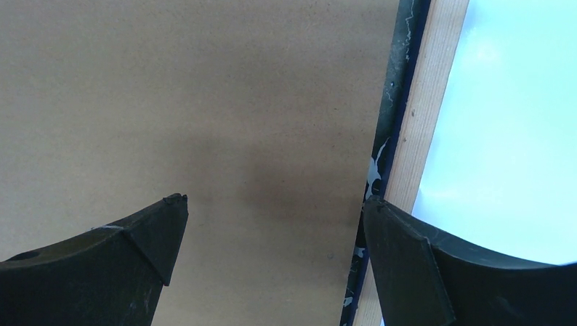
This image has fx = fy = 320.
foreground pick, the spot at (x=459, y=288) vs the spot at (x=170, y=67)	The spot at (x=459, y=288)
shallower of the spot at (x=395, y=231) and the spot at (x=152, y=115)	The spot at (x=395, y=231)
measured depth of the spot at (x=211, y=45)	6 inches
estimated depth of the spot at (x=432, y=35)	6 inches
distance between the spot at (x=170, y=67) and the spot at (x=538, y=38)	7 inches
